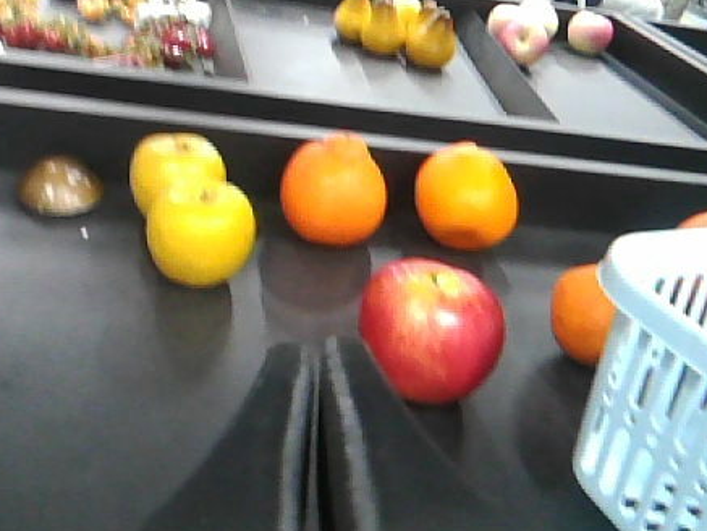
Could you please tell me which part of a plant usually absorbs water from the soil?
The roots usually absorb water from the soil.
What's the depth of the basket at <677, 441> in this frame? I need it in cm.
46.6 centimetres
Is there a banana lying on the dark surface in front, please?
No, there is no banana there.
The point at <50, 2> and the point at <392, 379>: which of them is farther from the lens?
The point at <50, 2>
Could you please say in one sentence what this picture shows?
It shows a dark gripper in front of several round fruits on a dark surface, with part of a white slotted basket at the right.
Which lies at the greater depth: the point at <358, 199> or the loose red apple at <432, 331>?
The point at <358, 199>
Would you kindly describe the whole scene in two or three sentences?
Yellow, orange and red fruits rest on a shiny dark surface, and a white basket with slots is partly visible on the right. A dark gripper reaches in from the bottom of the view. Behind a raised edge, more fruits and other colorful items sit in dark trays.
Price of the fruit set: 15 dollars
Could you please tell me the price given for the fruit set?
15 dollars
